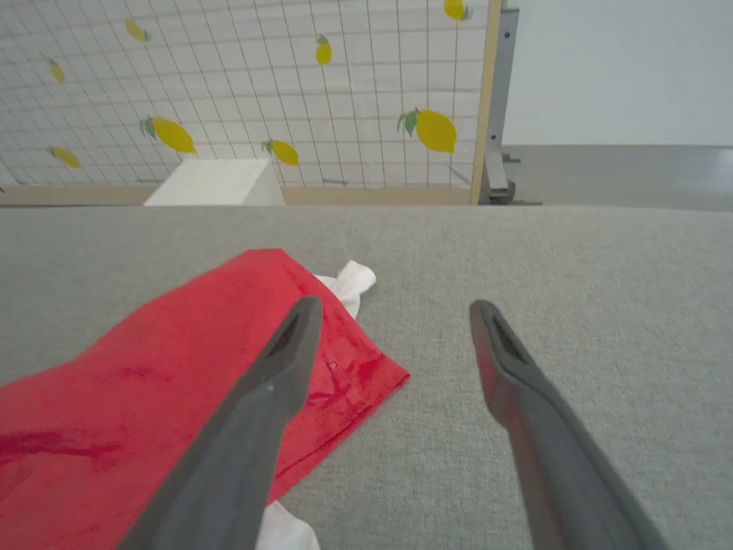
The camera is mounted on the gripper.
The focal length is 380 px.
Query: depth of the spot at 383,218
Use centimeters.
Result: 33.3 cm.
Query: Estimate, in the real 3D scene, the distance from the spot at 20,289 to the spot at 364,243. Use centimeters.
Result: 27.6 cm.
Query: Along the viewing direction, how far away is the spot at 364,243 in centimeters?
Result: 30.5 cm.
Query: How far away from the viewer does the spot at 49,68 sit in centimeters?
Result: 80.1 cm.
